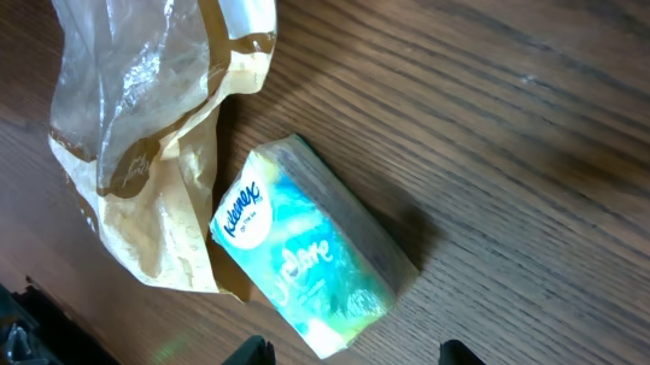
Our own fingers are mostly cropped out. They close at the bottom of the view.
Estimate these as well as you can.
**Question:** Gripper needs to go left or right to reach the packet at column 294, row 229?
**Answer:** Left, judging by the image.

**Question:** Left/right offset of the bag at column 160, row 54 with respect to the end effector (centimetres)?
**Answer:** About 5.4 cm left.

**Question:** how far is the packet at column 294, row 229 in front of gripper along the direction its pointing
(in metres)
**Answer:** Still 0.052 m.

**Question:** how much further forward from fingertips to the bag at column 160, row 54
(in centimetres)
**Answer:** Looks like 3.9 cm.

